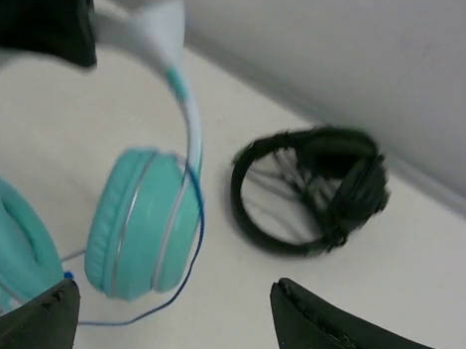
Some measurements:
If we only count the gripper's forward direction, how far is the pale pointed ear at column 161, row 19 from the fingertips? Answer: ~17.1 cm.
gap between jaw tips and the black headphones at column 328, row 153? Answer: ~36.8 cm.
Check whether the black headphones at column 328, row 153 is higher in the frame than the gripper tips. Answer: Yes.
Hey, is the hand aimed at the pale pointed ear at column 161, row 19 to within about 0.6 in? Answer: No.
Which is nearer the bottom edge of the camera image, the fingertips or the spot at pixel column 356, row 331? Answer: The spot at pixel column 356, row 331.
